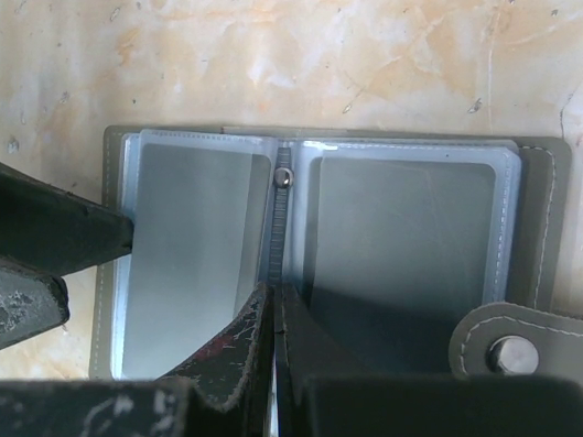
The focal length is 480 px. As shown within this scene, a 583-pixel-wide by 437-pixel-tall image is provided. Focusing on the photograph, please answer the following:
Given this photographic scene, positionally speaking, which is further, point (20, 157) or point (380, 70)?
point (20, 157)

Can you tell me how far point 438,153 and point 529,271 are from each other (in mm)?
38

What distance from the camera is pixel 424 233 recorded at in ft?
0.42

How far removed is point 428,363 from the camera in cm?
12.9

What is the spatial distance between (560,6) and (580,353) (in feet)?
0.27

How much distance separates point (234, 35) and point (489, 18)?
8.1 cm

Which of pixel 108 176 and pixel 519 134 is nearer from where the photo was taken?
pixel 519 134

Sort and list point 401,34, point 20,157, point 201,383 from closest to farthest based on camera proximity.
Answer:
point 201,383, point 401,34, point 20,157

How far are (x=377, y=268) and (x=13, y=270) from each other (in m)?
0.09

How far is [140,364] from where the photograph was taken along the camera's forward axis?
0.18m

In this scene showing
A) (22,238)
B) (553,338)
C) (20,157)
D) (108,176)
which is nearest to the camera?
(553,338)

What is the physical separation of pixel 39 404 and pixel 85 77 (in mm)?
193

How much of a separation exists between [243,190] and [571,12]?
0.10 metres

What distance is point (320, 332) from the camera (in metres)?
0.10

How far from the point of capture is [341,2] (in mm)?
143

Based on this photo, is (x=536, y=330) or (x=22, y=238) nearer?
(x=536, y=330)

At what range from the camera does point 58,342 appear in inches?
8.40

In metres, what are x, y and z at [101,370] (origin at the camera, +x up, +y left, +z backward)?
(-0.064, 0.080, -0.199)

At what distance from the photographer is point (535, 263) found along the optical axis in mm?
119

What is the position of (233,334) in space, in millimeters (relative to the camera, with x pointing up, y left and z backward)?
(-24, 12, -100)

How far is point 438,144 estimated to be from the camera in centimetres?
12.8

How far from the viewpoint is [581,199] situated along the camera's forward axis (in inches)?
4.52

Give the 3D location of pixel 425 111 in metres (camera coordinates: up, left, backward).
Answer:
(0.029, -0.037, -0.132)
